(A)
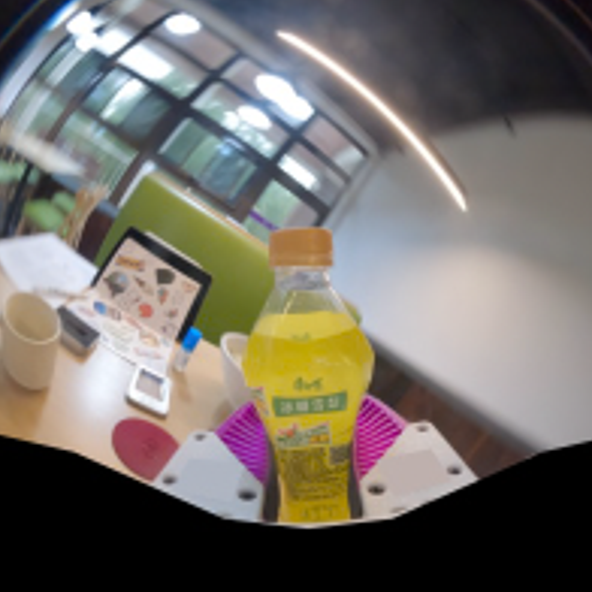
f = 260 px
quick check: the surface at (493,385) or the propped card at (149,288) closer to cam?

the propped card at (149,288)

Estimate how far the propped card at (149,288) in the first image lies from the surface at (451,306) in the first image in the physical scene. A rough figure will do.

119 cm

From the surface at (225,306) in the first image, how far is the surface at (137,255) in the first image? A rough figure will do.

63 cm

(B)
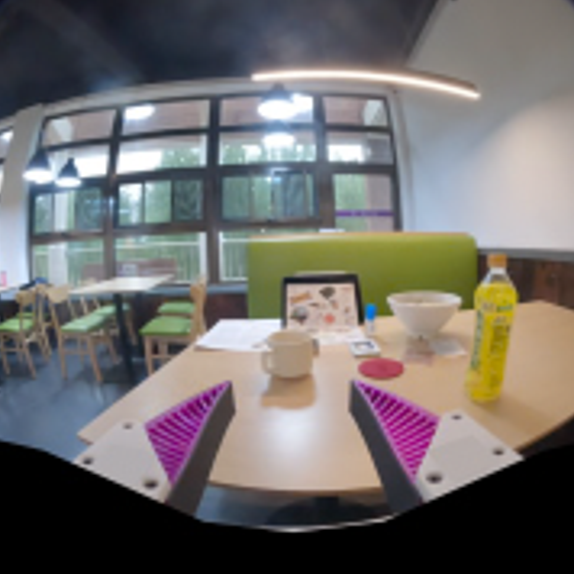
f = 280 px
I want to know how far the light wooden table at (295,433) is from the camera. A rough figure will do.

33 cm

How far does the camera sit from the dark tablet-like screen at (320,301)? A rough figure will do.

88 cm

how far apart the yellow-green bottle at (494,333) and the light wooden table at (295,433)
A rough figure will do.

31 cm

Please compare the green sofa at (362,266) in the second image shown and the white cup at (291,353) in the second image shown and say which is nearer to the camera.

the white cup

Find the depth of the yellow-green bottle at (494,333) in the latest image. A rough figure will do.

31 cm

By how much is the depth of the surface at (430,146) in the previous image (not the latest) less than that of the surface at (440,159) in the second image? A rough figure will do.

80 cm

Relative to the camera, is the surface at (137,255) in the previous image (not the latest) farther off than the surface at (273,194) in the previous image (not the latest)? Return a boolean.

false

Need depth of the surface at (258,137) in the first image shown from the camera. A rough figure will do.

228 cm

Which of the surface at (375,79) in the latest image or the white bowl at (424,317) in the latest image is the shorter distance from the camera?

the white bowl at (424,317) in the latest image

